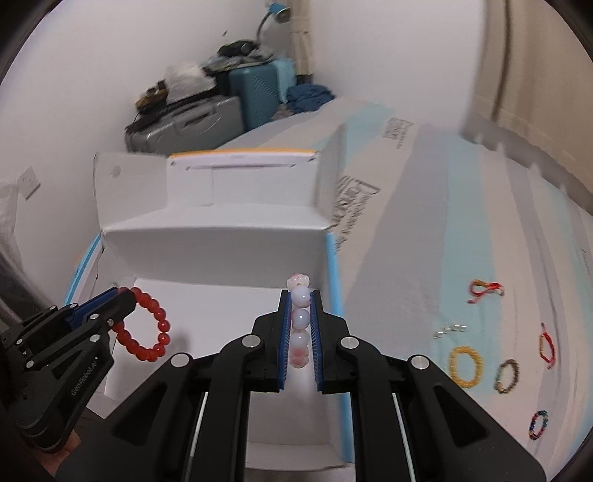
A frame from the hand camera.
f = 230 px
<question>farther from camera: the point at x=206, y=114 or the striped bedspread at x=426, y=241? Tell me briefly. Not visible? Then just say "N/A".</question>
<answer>The point at x=206, y=114 is farther.</answer>
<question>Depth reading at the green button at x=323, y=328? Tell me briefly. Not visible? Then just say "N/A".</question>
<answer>N/A</answer>
